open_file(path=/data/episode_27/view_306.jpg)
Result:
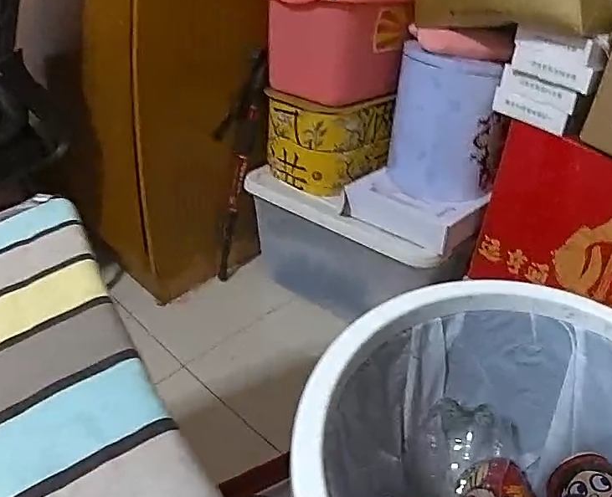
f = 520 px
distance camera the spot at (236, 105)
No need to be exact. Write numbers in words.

Thirty-seven inches

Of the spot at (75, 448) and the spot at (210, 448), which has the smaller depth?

The spot at (75, 448)

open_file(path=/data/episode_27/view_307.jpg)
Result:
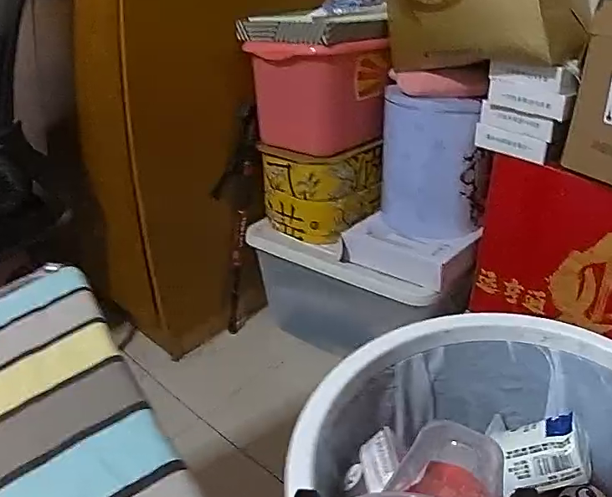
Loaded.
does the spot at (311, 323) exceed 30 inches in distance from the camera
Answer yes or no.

Yes

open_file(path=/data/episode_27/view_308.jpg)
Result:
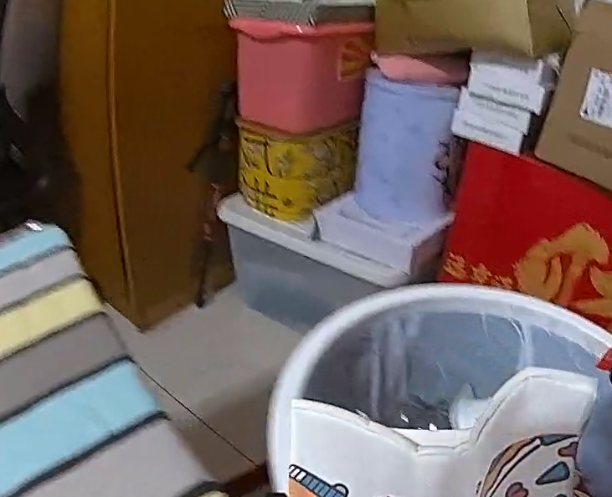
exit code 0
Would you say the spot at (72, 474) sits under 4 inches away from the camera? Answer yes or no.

No

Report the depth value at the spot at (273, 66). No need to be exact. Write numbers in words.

Thirty-four inches

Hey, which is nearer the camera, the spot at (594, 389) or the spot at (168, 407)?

The spot at (594, 389)

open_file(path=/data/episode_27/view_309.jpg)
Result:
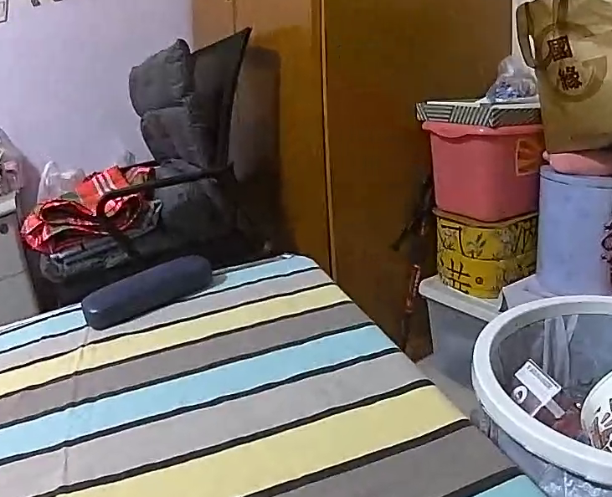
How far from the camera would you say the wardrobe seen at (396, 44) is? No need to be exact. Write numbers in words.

Forty inches

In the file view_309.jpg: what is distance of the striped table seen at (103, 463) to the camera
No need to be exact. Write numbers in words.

Eleven inches

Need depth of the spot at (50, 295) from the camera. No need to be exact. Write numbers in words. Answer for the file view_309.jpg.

Thirty-nine inches

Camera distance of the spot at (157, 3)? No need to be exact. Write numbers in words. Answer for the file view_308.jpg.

Thirty inches

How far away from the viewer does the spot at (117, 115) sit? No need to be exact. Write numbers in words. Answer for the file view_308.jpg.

Thirty-two inches

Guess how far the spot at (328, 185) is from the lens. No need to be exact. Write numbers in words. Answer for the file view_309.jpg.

Forty-one inches

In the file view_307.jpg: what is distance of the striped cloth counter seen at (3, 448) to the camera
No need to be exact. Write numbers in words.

Ten inches

